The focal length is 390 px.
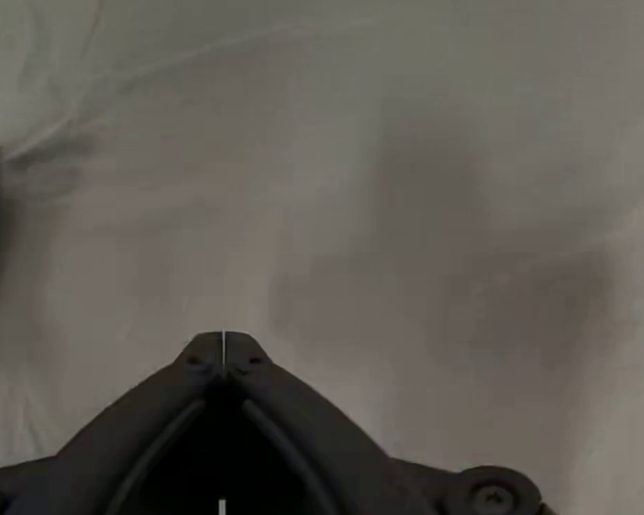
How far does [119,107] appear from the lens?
223mm

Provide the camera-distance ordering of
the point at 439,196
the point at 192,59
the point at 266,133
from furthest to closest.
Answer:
1. the point at 192,59
2. the point at 266,133
3. the point at 439,196

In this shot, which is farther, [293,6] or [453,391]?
[293,6]

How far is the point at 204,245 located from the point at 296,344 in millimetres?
66

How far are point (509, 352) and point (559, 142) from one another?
99mm

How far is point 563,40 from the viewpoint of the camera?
7.12 inches

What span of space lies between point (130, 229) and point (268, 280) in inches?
3.33

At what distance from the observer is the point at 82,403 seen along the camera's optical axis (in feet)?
0.568

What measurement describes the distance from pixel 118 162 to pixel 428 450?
0.223 meters

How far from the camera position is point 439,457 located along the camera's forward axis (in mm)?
146

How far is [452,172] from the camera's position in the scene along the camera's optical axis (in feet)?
0.574

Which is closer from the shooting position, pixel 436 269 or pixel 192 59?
pixel 436 269

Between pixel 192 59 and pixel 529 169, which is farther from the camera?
pixel 192 59

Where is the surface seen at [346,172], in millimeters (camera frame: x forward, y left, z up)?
(184, -12, 39)

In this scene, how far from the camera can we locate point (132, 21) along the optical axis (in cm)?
25.2

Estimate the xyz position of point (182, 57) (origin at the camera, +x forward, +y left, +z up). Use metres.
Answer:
(0.226, 0.090, 0.132)

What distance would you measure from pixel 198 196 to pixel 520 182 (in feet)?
0.518

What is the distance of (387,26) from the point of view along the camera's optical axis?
0.203 m

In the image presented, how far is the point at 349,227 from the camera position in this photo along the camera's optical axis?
177mm

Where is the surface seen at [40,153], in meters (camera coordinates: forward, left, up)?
(0.227, 0.202, 0.068)

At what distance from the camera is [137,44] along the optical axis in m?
0.241

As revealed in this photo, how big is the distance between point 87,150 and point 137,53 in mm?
86

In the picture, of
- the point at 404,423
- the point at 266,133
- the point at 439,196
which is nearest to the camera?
the point at 404,423
